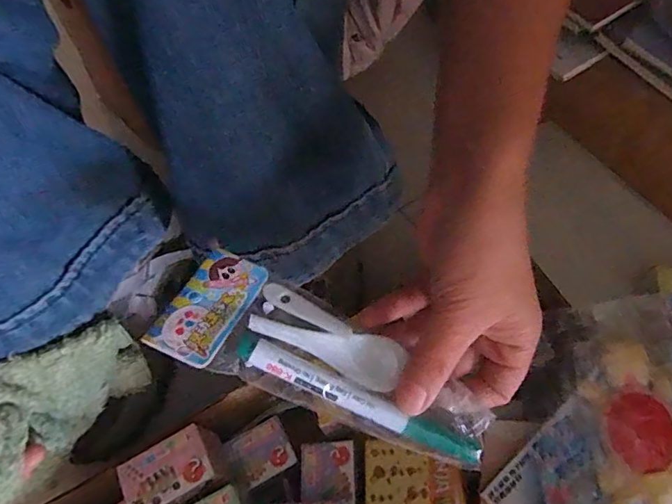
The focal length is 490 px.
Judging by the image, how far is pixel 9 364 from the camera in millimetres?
304

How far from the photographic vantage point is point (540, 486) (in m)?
0.309

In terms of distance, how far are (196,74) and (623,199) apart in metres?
0.491

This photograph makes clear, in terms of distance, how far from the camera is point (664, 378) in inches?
12.04

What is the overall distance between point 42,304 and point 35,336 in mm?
20

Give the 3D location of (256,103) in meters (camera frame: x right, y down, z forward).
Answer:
(-0.037, -0.072, 0.250)

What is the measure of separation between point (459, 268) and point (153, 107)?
0.552 feet

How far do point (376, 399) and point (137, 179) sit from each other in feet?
0.782

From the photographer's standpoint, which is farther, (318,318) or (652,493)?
(652,493)

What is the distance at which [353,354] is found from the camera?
228 mm

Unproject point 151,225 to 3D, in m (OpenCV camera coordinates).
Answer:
(-0.128, -0.018, 0.372)

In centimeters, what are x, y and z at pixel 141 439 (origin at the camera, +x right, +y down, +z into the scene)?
(-16.7, 16.5, 45.3)

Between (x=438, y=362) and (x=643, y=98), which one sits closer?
(x=438, y=362)

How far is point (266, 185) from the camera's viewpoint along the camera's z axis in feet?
0.947

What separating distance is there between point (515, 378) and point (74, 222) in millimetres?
277

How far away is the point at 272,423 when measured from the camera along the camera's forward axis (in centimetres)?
41.0

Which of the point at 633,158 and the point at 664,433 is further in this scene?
the point at 633,158

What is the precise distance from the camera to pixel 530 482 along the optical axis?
1.026 feet

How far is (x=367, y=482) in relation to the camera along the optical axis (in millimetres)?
373

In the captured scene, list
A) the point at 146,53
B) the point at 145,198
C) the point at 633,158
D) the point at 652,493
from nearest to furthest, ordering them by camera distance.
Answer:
the point at 146,53 → the point at 652,493 → the point at 145,198 → the point at 633,158

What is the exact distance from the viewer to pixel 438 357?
0.693ft

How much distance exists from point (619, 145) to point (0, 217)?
0.554 m

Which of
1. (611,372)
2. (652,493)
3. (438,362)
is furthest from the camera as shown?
(611,372)
